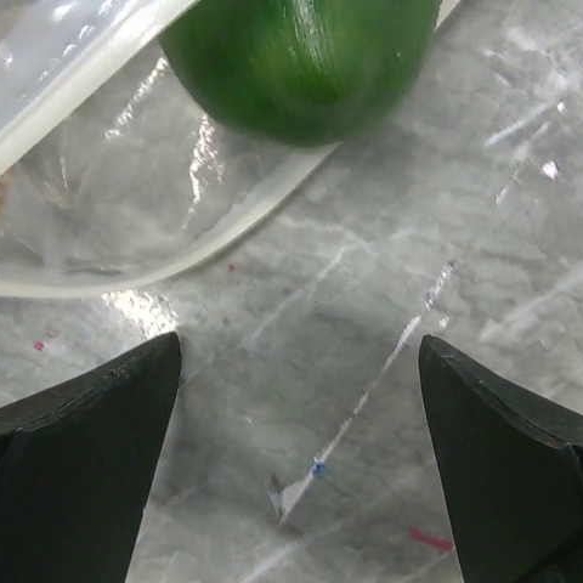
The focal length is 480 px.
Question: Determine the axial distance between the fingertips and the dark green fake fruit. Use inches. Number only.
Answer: 0.6

